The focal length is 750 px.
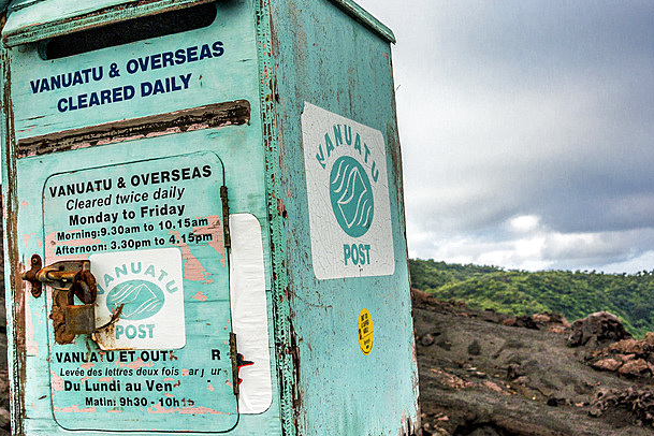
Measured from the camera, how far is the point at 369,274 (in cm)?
283

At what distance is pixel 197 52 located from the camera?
2258 mm

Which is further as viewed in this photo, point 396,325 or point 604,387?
point 604,387

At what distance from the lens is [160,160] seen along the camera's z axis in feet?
7.49

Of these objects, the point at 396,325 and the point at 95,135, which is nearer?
the point at 95,135

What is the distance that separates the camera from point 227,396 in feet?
7.12

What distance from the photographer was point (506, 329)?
1072cm

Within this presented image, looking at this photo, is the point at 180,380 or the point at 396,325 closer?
the point at 180,380

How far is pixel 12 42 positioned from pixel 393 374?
185 centimetres

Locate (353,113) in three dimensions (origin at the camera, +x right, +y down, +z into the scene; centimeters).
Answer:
(10, -40, 285)

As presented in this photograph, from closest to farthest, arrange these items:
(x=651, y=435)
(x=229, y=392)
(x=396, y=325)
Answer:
(x=229, y=392)
(x=396, y=325)
(x=651, y=435)

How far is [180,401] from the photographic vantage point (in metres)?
2.24

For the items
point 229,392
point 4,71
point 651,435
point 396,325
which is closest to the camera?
point 229,392

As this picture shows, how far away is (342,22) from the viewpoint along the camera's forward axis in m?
2.83

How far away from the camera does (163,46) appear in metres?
2.32

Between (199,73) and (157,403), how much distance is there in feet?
3.30

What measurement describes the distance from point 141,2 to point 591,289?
2171 centimetres

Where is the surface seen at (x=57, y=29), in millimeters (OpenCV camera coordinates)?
(-871, -609, 2383)

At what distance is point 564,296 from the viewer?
69.1 ft

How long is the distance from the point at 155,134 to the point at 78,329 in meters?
0.64

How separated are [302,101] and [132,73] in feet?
1.78

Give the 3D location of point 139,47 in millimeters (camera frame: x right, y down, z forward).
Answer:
(-595, -539, 2349)

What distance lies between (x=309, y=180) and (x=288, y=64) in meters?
0.37
